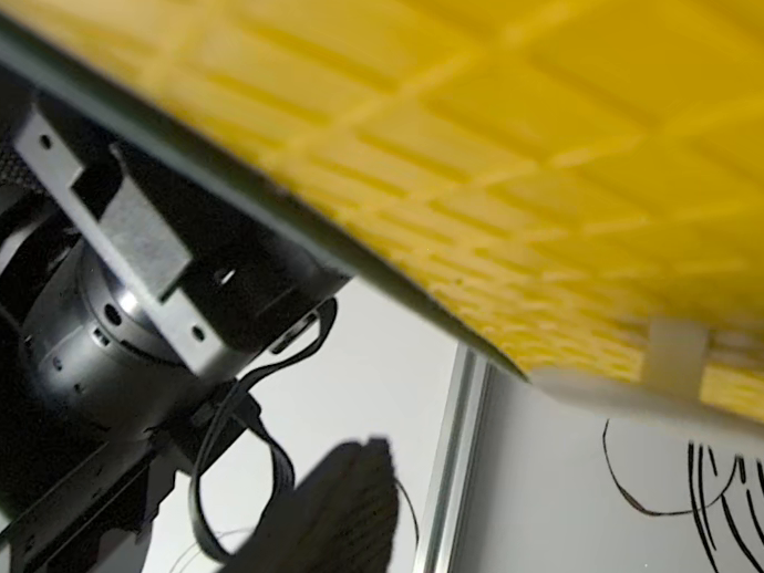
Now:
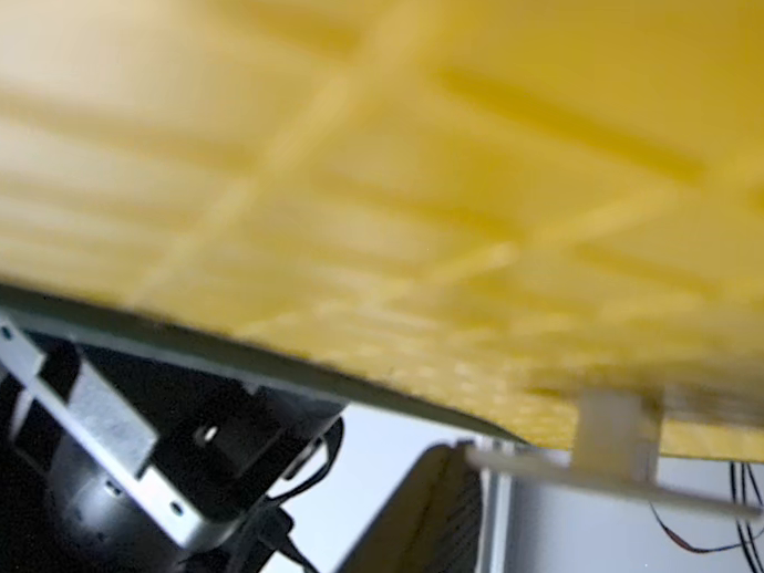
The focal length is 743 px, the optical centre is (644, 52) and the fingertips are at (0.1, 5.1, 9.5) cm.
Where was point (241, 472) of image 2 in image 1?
[259, 314]
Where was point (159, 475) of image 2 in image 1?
[186, 298]
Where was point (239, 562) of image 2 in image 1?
[215, 434]
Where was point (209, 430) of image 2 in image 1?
[228, 273]
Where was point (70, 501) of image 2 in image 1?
[49, 350]
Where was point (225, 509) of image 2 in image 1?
[246, 339]
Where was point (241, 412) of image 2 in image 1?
[264, 256]
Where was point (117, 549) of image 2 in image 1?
[91, 404]
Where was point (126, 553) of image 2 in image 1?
[99, 410]
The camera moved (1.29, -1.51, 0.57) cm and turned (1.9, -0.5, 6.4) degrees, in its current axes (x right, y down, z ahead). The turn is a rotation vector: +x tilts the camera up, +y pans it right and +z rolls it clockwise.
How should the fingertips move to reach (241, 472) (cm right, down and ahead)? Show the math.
Match in image 1: (259, 314)
Lens distortion: small, but non-square pixels can throw off triangulation
Depth ≈ 14.7 cm
Right of the camera ≈ -8.0 cm
Down from the camera ≈ 7.8 cm
From the fingertips = (right, down, depth) − fingertips = (-8.0, 7.8, 14.7) − (0.1, 5.1, 9.5) = (-8.1, 2.7, 5.2) cm
Between the fingers? no
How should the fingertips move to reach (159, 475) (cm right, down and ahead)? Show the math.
Match in image 1: (186, 298)
Lens distortion: small, but non-square pixels can throw off triangulation
Depth ≈ 13.9 cm
Right of the camera ≈ -9.1 cm
Down from the camera ≈ 7.4 cm
From the fingertips = (right, down, depth) − fingertips = (-9.1, 7.4, 13.9) − (0.1, 5.1, 9.5) = (-9.2, 2.3, 4.4) cm
Between the fingers? no
